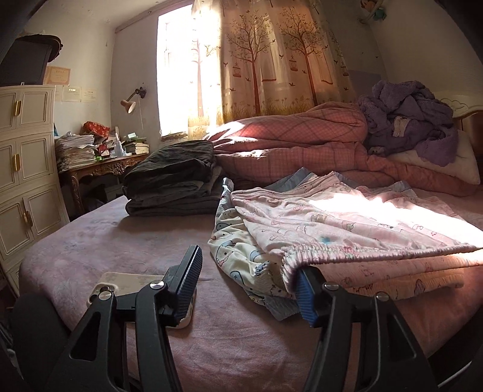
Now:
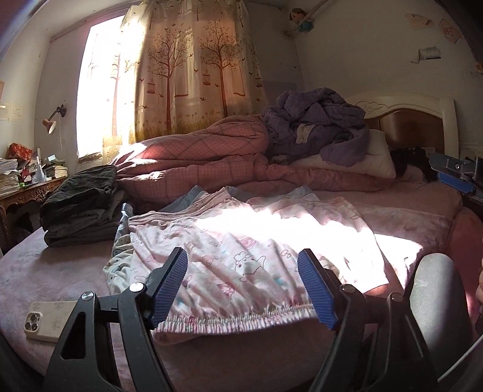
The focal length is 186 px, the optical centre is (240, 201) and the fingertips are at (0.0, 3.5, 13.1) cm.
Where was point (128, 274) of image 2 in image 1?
[248, 250]
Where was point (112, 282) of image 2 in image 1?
[230, 257]
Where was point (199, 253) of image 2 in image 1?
[325, 233]
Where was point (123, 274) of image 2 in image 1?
[239, 250]
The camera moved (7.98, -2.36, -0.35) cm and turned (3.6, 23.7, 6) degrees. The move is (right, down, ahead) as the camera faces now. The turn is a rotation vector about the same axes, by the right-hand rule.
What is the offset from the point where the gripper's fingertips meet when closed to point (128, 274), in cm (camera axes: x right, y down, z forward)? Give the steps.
In image 1: (248, 250)
Lens distortion: too large to triangulate
Estimated depth ≈ 20.2 cm
Right of the camera ≈ -15.1 cm
Down from the camera ≈ 9.8 cm
Offset = (right, down, depth) - fingertips = (-15.1, 9.8, 20.2) - (0.0, 3.5, 13.1) = (-15.1, 6.3, 7.1) cm
Is that point where the fingertips would close? no
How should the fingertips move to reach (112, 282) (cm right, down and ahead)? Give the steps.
In image 1: (230, 257)
Lens distortion: too large to triangulate
Estimated depth ≈ 18.0 cm
Right of the camera ≈ -16.5 cm
Down from the camera ≈ 10.5 cm
Offset = (right, down, depth) - fingertips = (-16.5, 10.5, 18.0) - (0.0, 3.5, 13.1) = (-16.5, 7.0, 4.9) cm
Is that point where the fingertips would close? no
